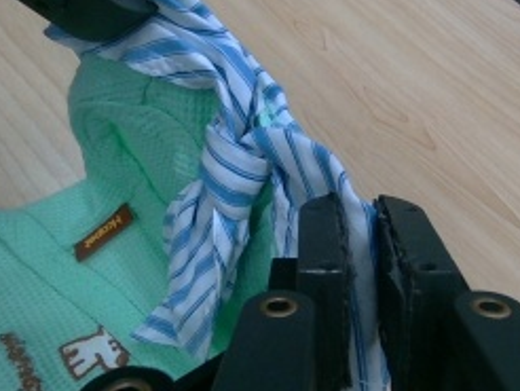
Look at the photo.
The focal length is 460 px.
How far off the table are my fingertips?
10.9 cm.
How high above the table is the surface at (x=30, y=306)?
0.0 cm.
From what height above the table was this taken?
20.7 cm.
